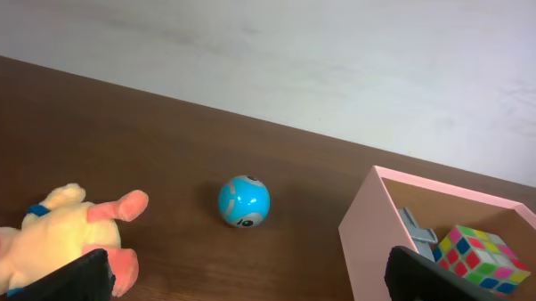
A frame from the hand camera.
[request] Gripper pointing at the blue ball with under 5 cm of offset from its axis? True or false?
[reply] false
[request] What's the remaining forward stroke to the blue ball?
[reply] 18.9 cm
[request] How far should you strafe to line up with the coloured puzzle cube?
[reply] right by 24.5 cm
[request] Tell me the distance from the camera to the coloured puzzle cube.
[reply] 31.0 cm
